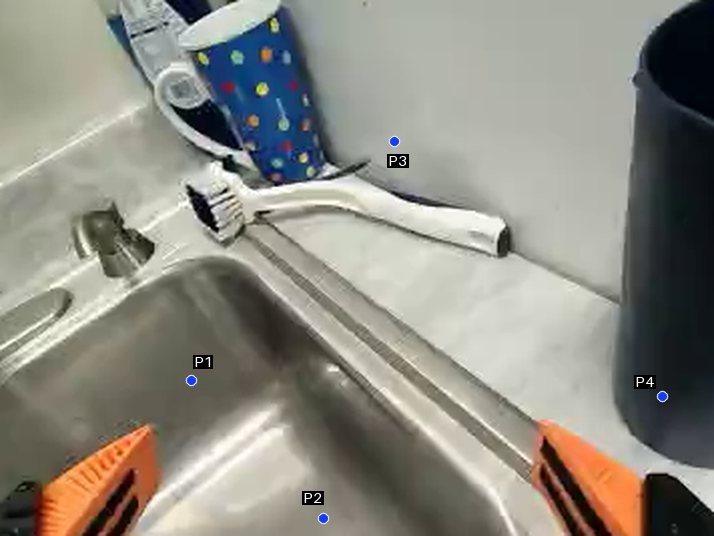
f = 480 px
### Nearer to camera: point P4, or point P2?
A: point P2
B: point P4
B: point P4

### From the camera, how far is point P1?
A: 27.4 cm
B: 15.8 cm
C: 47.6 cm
C: 47.6 cm

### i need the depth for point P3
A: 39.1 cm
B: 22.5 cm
A: 39.1 cm

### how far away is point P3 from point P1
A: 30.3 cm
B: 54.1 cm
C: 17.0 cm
A: 30.3 cm

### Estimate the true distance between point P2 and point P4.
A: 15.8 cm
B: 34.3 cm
B: 34.3 cm

